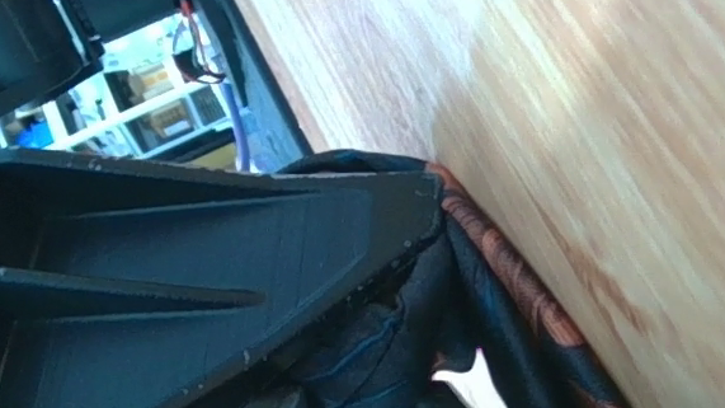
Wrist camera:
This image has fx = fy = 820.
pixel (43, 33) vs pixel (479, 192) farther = pixel (43, 33)
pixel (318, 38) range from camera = 21.5 cm
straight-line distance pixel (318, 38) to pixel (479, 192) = 9.6 cm
